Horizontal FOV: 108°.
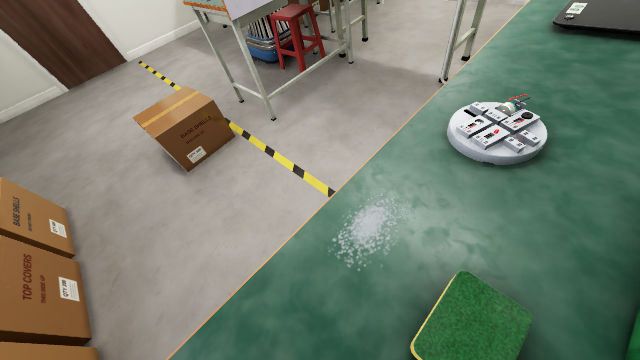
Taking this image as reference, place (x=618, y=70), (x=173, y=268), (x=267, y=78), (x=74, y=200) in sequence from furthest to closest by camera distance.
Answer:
1. (x=267, y=78)
2. (x=74, y=200)
3. (x=173, y=268)
4. (x=618, y=70)

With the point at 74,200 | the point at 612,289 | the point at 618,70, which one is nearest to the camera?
the point at 612,289

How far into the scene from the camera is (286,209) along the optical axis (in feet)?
4.18

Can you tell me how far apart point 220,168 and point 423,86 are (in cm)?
156.1

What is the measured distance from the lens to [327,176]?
53.69 inches

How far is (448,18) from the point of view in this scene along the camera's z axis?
7.596 ft

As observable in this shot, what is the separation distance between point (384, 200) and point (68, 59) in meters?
4.39

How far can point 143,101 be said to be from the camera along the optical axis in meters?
2.43

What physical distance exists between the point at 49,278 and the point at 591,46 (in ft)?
6.65

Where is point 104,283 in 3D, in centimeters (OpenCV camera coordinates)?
(-110.4, 53.0, 120.0)

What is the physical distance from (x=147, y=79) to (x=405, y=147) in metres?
3.42

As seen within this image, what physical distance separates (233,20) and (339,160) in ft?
3.17

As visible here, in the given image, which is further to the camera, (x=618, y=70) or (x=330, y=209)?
(x=618, y=70)

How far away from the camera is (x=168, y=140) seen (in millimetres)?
1426

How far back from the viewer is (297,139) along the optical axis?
5.295ft

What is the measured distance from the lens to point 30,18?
2579mm

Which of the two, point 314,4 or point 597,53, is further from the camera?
point 314,4

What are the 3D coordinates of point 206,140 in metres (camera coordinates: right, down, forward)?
(-0.779, -0.271, 1.607)

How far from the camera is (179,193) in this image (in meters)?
1.50

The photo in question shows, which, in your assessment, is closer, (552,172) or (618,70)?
(552,172)

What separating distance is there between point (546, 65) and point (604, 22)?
0.568ft

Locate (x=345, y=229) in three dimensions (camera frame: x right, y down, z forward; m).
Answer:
(0.035, 0.069, 0.325)

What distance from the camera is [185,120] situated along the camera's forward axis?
1449 millimetres
